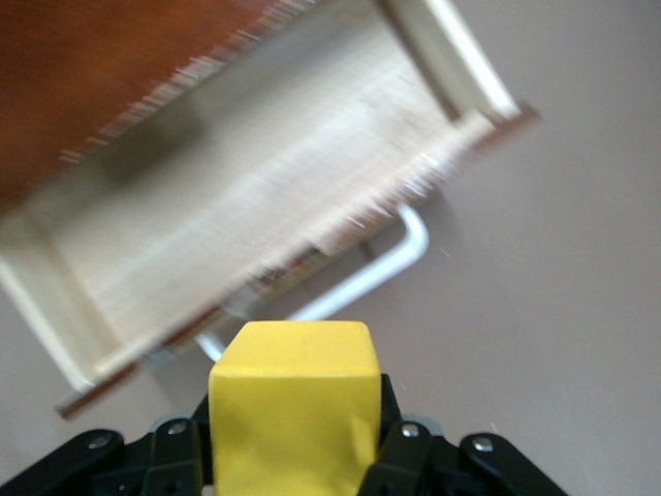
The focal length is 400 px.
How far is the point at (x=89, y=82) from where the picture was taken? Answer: It's roughly 20.4 cm from the lens.
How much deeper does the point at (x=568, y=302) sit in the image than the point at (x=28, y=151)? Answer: It's 19.5 cm farther away.
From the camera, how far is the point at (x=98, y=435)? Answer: Its depth is about 11.0 cm.
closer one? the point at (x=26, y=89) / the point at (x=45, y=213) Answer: That would be the point at (x=26, y=89).
